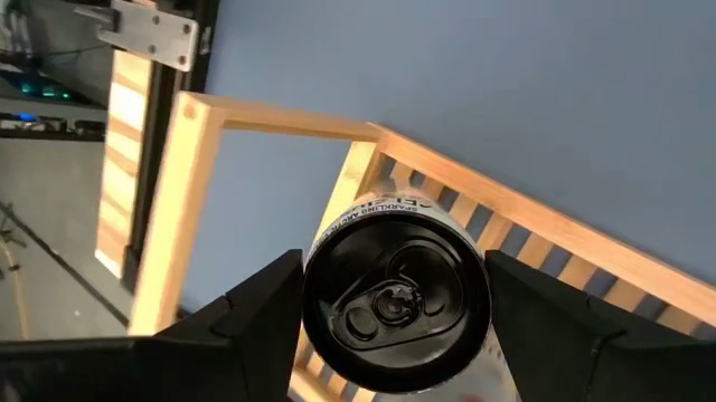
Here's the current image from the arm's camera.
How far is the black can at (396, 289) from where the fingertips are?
1.4 centimeters
